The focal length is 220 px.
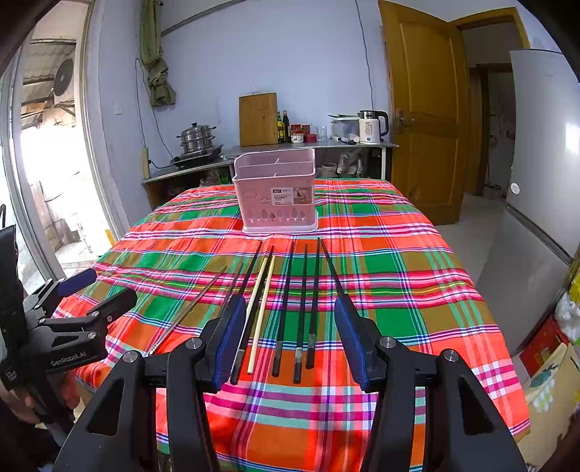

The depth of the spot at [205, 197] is 2.2 feet.
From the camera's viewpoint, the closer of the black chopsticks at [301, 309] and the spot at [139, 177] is the black chopsticks at [301, 309].
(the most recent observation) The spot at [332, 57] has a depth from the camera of 4.4 feet.
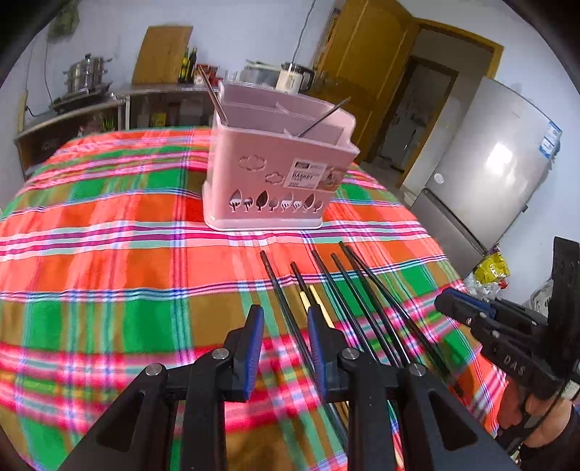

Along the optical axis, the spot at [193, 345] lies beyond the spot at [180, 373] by 0.2 feet.
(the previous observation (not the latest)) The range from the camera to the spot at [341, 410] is 0.5 feet.
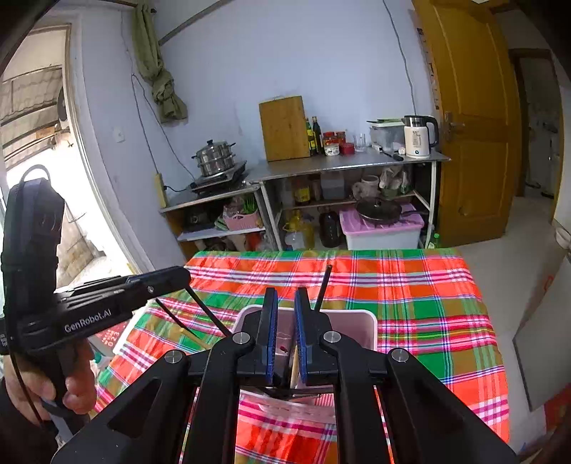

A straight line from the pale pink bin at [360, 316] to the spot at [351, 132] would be 4.9 feet long.
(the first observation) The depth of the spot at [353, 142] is 4.7 feet.
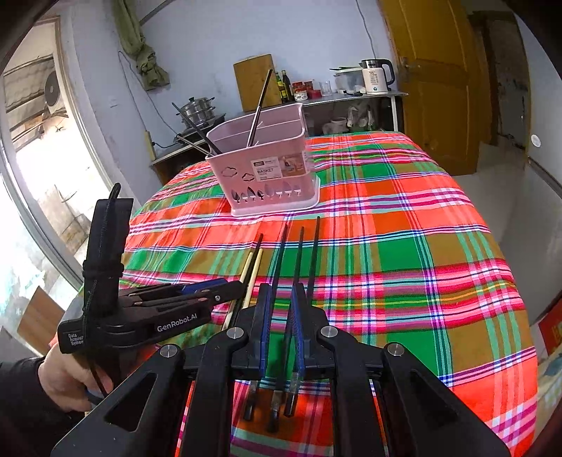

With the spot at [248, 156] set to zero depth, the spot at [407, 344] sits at -0.5 feet.
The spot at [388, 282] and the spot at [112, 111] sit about 5.6 feet from each other.
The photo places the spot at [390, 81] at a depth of 3.1 feet.
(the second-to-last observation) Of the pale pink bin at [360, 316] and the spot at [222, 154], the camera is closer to the pale pink bin at [360, 316].
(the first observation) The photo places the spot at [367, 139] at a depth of 4.3 feet.
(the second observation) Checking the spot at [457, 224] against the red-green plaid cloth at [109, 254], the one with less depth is the red-green plaid cloth at [109, 254].
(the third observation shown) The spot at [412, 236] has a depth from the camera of 4.0 feet.
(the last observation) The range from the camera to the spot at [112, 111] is 3.1 feet.
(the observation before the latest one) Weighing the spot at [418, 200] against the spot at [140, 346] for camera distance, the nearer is the spot at [140, 346].
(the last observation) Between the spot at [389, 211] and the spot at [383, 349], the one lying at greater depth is the spot at [389, 211].
